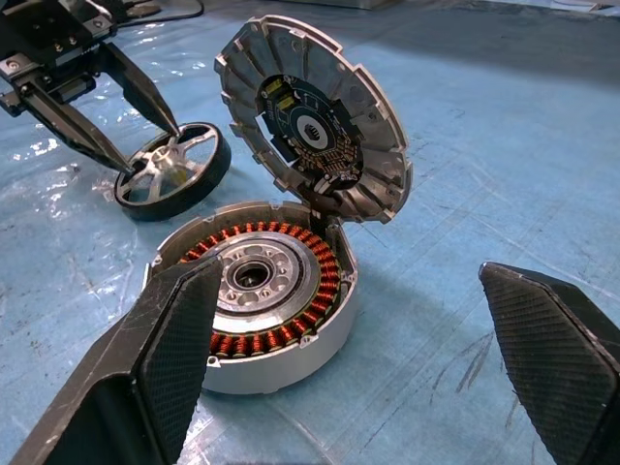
the round motor housing @ (264, 290) distance from viewpoint ... 16 cm
depth reading for pixel (536, 406) ... 8 cm
farther item, pixel (131, 187) vs pixel (20, 323) ... pixel (131, 187)
the round motor housing @ (264, 290) to pixel (131, 187) straight line ... 15 cm
more remote of pixel (318, 97) and pixel (483, 211) ... pixel (483, 211)
range pixel (536, 406) to pixel (468, 181) ... 20 cm
pixel (38, 68) camera range ... 23 cm
pixel (483, 211) distance from pixel (38, 68) ... 28 cm
